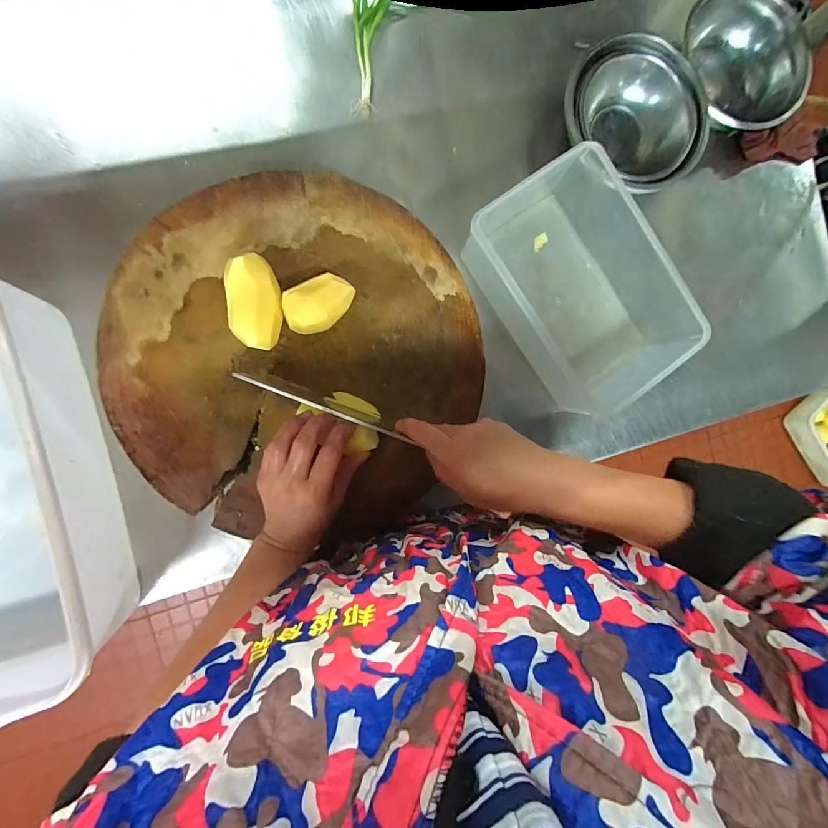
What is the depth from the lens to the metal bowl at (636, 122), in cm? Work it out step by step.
Opposite edges: (636, 33), (636, 193)
Actual span parallel to the image plane ≈ 22.6 cm
Span in pixels = 193 − 33 = 160 px
Focal length ≈ 390 px
Depth = focal length × actual span ÷ span in pixels = 390 × 22.6 ÷ 160 = 55.1 cm
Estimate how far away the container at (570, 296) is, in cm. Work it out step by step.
Opposite edges: (518, 183), (652, 388)
Actual span parallel to the image plane ≈ 33.0 cm
Span in pixels = √((652 − 518)² + (388 − 183)²) = 245 px
Depth = focal length × actual span ÷ span in pixels = 390 × 33.0 ÷ 245 = 52.5 cm
